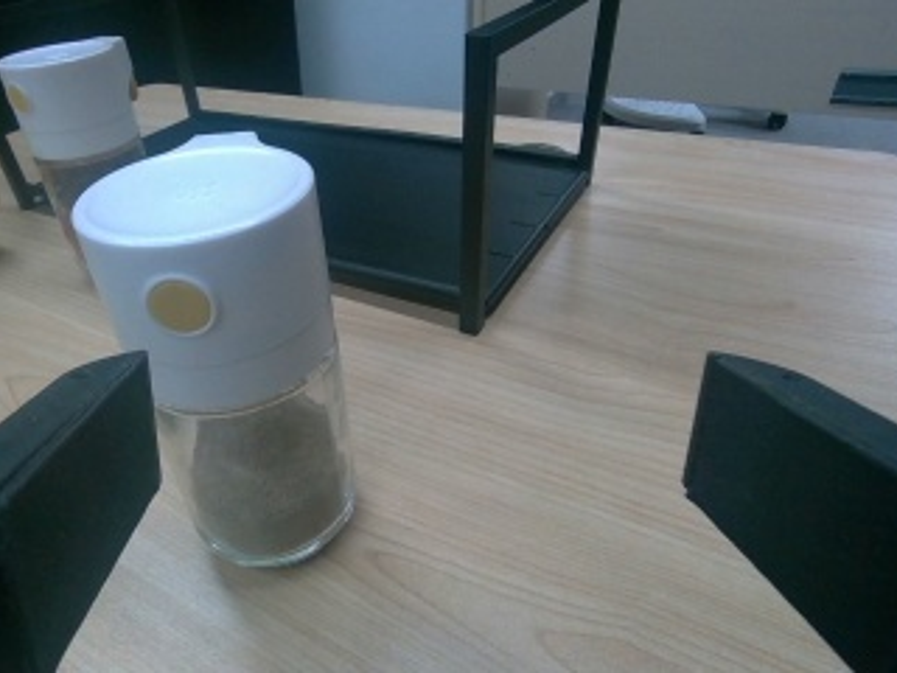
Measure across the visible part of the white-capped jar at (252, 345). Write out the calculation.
Actual span ≈ 12.4 cm
Endpoints: (172, 153), (332, 537)
Apparent span = sqrt((332 - 172)^2 + (537 - 153)^2) = 416 px
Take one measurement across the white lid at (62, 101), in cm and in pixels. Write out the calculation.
Actual span ≈ 6.0 cm
Endpoints: (15, 111), (133, 88)
Apparent span = sqrt((133 - 15)^2 + (111 - 88)^2) = 120 px
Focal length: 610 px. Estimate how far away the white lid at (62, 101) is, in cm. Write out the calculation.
Depth = focal length * actual span / apparent span = 610 * 6.0 / 120 = 30.5 cm
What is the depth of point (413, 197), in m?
0.424
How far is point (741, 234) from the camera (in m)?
0.367
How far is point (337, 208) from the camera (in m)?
0.421
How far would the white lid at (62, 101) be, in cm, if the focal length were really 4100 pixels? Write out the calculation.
Depth = focal length * actual span / apparent span = 4100 * 6.0 / 120 = 205.0 cm
